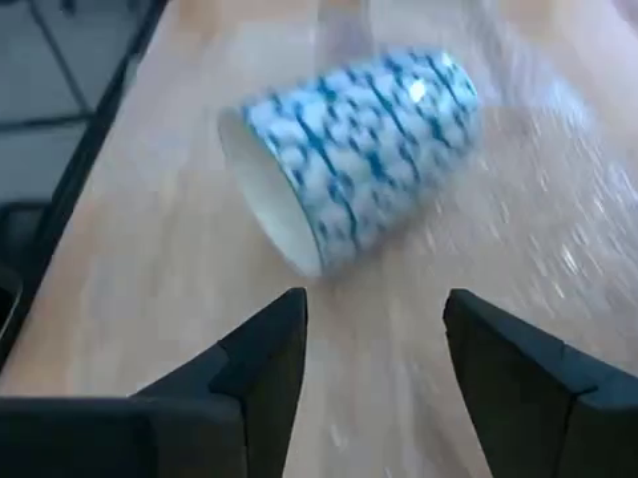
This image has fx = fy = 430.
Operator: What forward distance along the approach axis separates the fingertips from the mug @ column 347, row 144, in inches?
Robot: 2.4
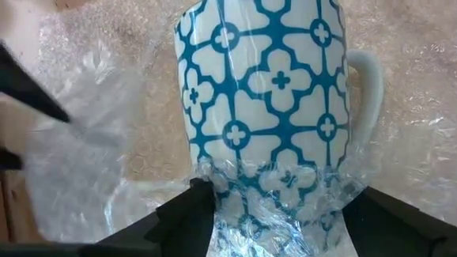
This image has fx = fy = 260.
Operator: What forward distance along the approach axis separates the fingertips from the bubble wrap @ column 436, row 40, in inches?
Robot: 2.2
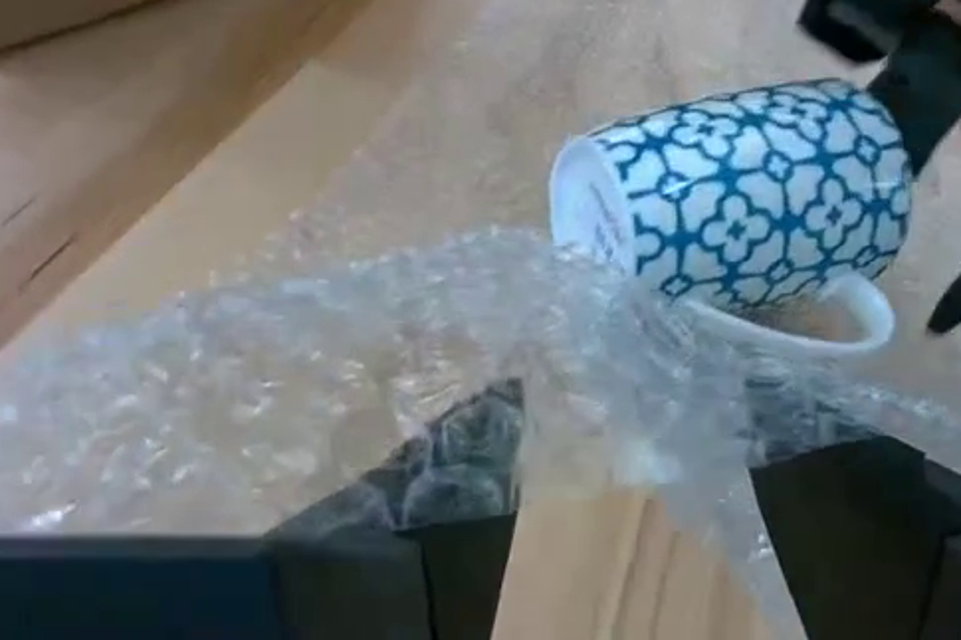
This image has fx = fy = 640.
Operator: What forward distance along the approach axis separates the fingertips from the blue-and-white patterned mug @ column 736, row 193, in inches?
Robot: 4.6
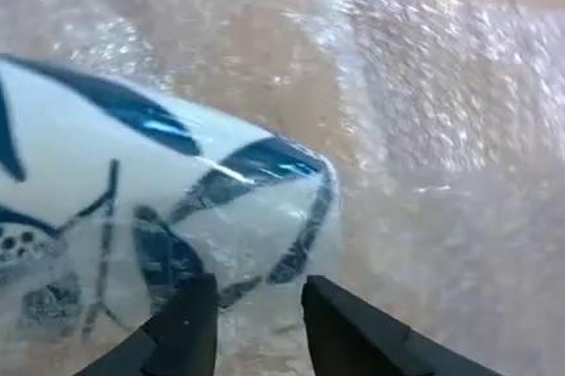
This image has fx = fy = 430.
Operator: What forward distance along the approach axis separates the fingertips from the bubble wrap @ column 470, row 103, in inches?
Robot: 4.3
